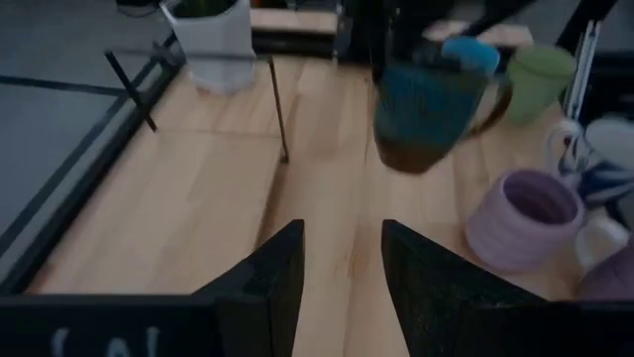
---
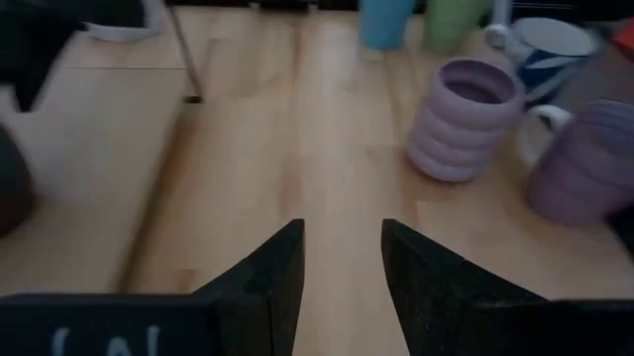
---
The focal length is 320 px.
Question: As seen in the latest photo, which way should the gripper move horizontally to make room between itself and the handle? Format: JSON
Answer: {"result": "left"}

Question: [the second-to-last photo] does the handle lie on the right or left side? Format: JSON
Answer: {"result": "right"}

